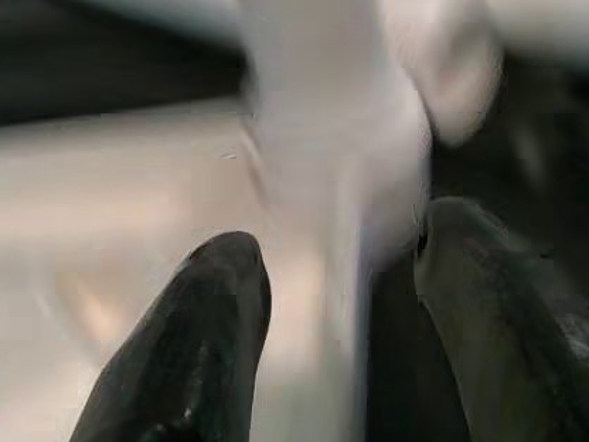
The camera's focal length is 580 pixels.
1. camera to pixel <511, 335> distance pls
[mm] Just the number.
67
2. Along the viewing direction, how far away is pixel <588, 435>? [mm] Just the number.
57
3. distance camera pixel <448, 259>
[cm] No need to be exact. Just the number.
9
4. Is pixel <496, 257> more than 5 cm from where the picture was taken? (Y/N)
Y
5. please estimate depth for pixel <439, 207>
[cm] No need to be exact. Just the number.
10
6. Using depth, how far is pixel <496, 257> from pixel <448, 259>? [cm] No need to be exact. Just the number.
1
